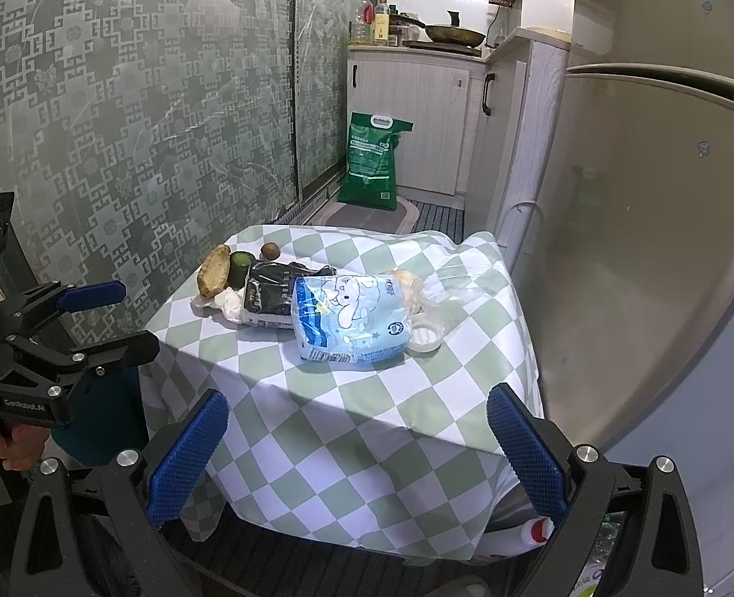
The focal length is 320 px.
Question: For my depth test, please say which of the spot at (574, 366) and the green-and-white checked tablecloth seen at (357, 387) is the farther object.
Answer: It's the spot at (574, 366).

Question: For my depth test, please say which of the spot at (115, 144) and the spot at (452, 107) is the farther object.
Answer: It's the spot at (452, 107).

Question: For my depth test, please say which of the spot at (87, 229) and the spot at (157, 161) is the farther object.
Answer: It's the spot at (157, 161).

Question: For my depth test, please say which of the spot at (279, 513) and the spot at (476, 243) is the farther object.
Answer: It's the spot at (476, 243).

